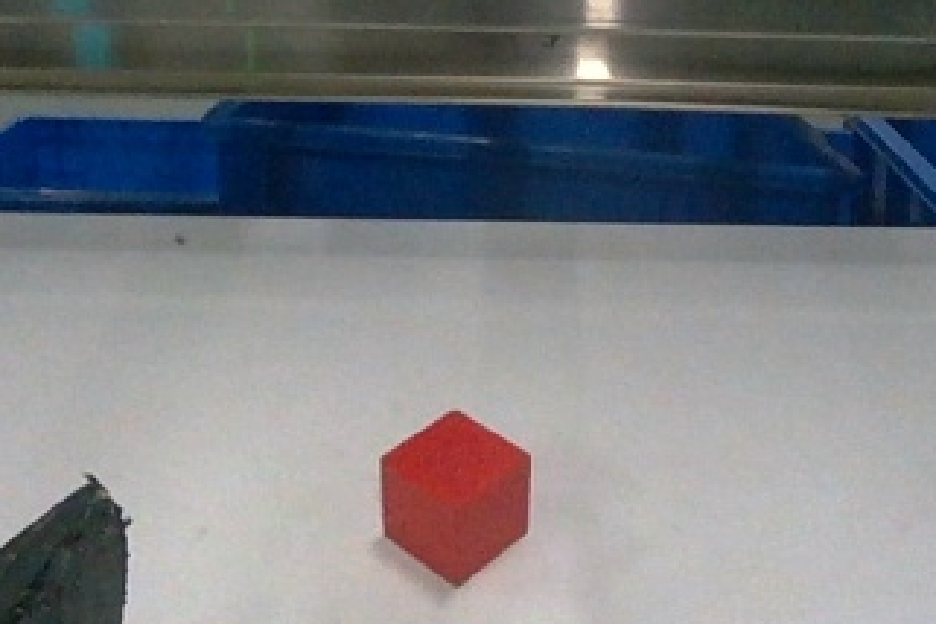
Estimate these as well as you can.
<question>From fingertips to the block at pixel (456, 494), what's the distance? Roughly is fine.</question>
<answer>That's about 27cm.</answer>
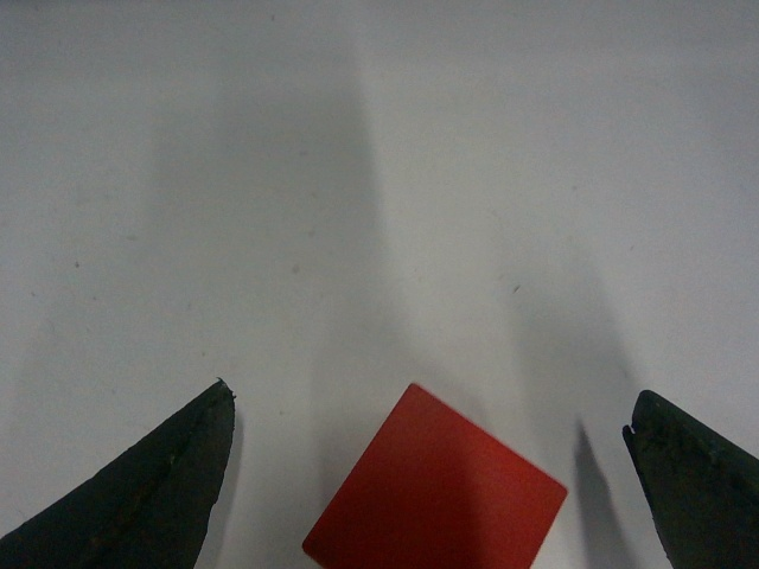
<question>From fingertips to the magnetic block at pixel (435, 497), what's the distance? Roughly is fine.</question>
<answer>That's about 2cm.</answer>
